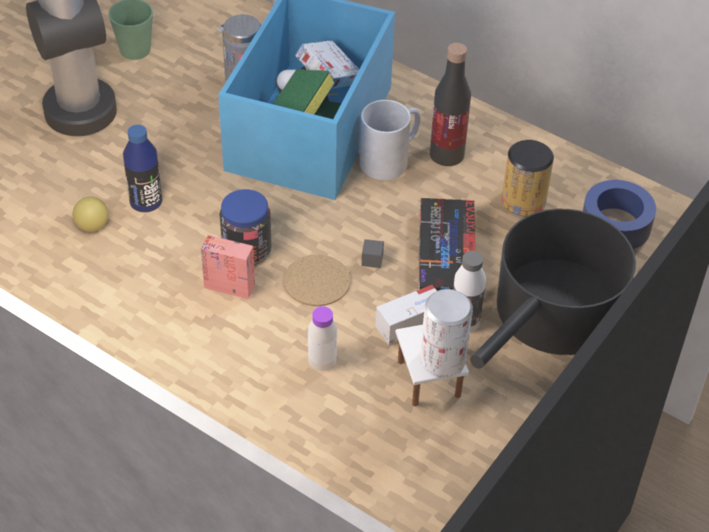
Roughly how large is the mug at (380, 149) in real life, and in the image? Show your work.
Real span ≈ 13.3 cm
Edge pixels: (372, 177), (396, 101)
Apparent span = √((396 − 372)² + (177 − 101)²) = 80 px
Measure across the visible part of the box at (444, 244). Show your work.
Real span ≈ 8.7 cm
Edge pixels: (419, 244), (474, 245)
Apparent span = √((474 − 419)² + (245 − 244)²) = 55 px
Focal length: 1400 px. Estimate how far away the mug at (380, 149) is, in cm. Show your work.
Depth = focal length × real span ÷ apparent span = 1400 × 13.3 ÷ 80 = 232.8 cm
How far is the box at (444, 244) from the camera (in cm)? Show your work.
Depth = focal length × real span ÷ apparent span = 1400 × 8.7 ÷ 55 = 221.5 cm
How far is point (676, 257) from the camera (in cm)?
214.8
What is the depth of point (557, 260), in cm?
223.7
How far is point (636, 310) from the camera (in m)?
2.078
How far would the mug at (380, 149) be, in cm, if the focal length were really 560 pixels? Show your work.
Depth = focal length × real span ÷ apparent span = 560 × 13.3 ÷ 80 = 93.1 cm
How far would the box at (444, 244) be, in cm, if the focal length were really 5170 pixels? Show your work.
Depth = focal length × real span ÷ apparent span = 5170 × 8.7 ÷ 55 = 817.8 cm
